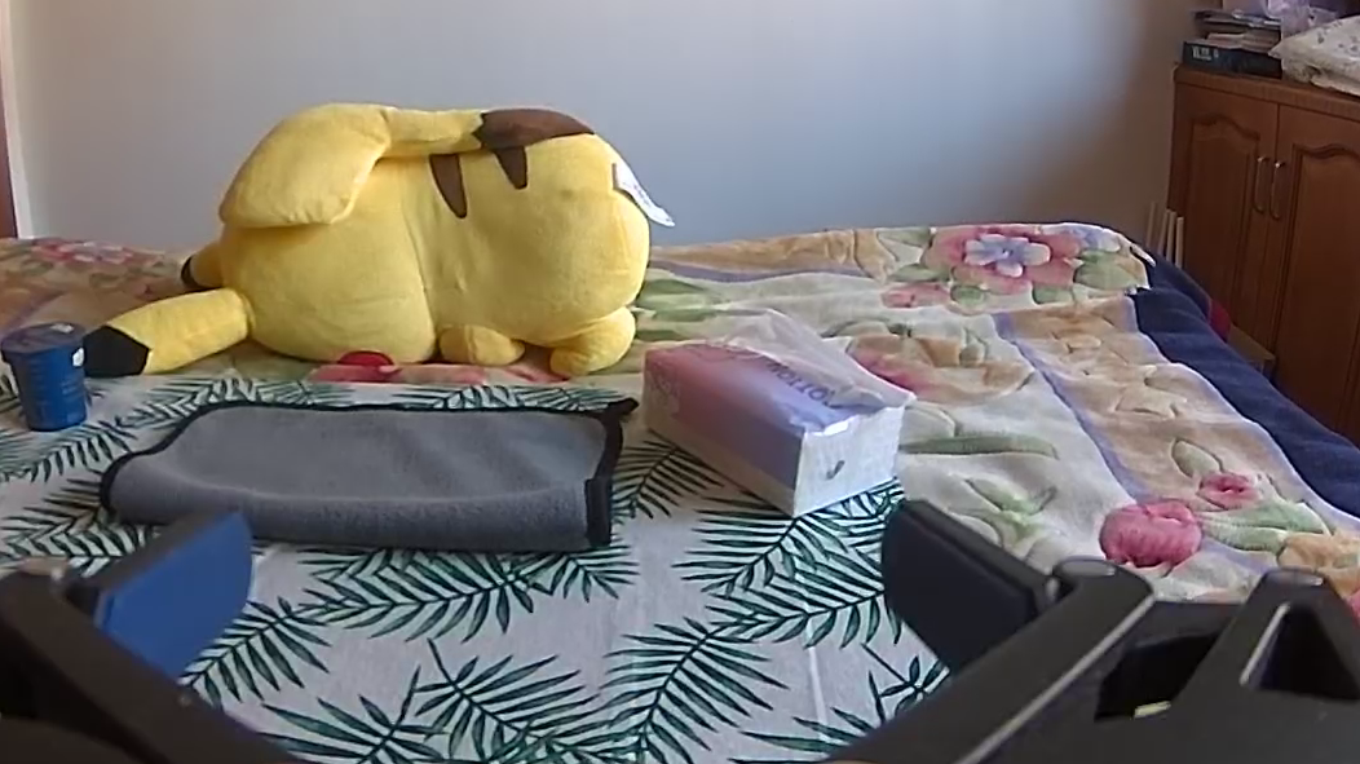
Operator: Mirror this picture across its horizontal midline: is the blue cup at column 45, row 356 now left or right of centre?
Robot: left
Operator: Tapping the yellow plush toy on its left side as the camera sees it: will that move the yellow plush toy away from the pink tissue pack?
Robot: no
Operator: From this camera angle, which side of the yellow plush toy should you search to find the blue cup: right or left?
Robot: left
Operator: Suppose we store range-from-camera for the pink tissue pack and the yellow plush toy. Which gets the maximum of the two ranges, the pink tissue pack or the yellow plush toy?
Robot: the yellow plush toy
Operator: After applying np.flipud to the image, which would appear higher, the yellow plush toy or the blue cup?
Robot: the blue cup
